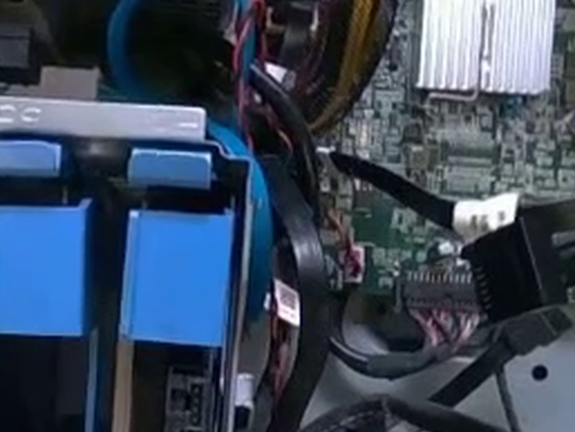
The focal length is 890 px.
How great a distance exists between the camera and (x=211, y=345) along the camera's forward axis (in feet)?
0.584

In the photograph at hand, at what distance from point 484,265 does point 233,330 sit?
0.057 m

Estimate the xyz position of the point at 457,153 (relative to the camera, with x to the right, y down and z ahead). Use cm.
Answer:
(5.7, -2.1, 32.4)

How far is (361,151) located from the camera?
0.323 m

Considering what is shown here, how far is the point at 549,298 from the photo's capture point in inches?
5.57

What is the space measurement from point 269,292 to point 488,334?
4.42 inches

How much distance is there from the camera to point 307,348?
0.699 ft

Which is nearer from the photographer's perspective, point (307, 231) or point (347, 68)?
point (307, 231)

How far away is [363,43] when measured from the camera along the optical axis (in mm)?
254

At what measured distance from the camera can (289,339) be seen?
227mm

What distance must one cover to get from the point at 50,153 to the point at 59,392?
155 mm

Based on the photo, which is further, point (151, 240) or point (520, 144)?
point (520, 144)

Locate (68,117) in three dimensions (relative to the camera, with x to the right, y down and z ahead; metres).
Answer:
(-0.044, -0.020, 0.176)

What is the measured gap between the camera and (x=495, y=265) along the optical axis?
5.80 inches

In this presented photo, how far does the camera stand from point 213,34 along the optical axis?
259 millimetres

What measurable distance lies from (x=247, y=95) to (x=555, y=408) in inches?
7.02

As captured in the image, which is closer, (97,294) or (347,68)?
(97,294)
